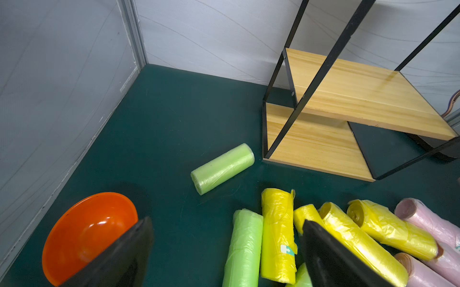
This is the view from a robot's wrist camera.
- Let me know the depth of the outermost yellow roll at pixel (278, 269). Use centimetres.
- Estimated at 23.9 centimetres.
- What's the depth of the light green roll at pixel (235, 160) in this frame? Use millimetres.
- Close to 341 millimetres.
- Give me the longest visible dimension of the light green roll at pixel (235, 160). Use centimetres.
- Somewhere around 13.8 centimetres.
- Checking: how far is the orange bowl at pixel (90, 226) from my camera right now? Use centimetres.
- Roughly 25.4 centimetres from the viewpoint.
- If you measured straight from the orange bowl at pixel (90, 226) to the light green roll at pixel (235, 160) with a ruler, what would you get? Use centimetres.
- Best guess: 26.4 centimetres.
